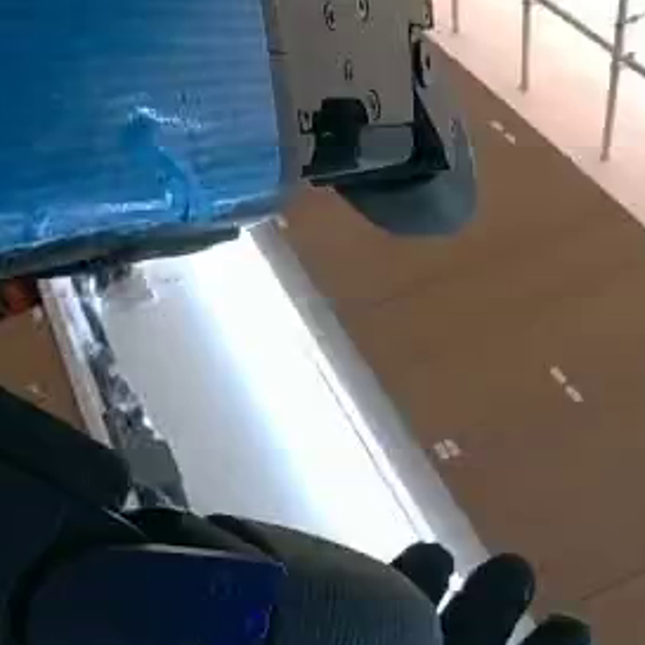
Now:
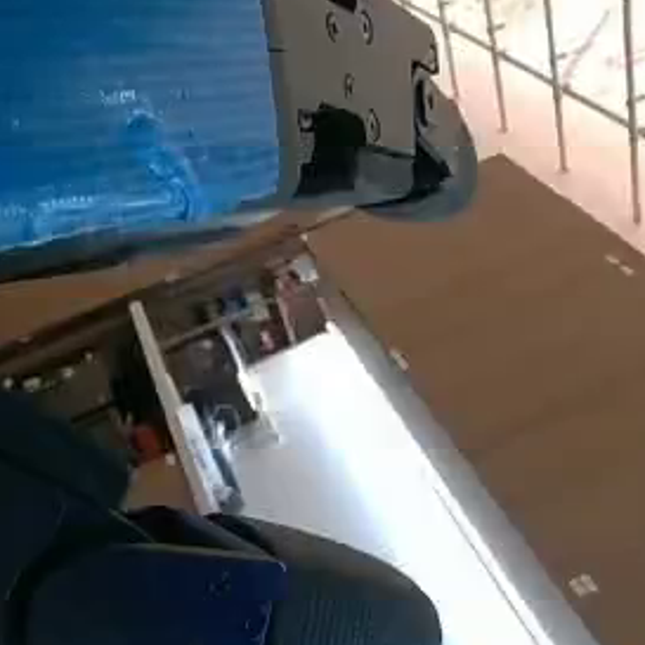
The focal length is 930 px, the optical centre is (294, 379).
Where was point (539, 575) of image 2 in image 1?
[404, 434]
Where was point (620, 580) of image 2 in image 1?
[484, 445]
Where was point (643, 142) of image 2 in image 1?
[536, 6]
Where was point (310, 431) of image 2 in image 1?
[185, 289]
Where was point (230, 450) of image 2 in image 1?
[99, 308]
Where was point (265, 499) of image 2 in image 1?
[137, 357]
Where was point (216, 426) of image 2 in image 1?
[87, 280]
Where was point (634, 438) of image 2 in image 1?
[505, 307]
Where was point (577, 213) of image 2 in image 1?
[466, 76]
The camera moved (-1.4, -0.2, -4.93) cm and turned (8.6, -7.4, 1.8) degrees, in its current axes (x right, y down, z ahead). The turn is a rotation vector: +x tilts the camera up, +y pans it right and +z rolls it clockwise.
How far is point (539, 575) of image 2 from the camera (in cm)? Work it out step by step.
Match in image 1: (404, 434)
Lens distortion: small
Corrected for the turn = (404, 434) rotated by (-8.6, 7.4, -1.8) degrees = (536, 574)
Parallax in x = 536 - 539 = -3 px, too small to triangulate
Depth by eye ≈ 234.8 cm
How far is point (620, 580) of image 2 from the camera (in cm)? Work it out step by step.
Match in image 1: (484, 445)
Lens distortion: small
Corrected for the turn = (484, 445) rotated by (-8.6, 7.4, -1.8) degrees = (624, 585)
Parallax in y = 585 - 580 = 5 px, too small to triangulate
Depth by eye ≈ 218.0 cm
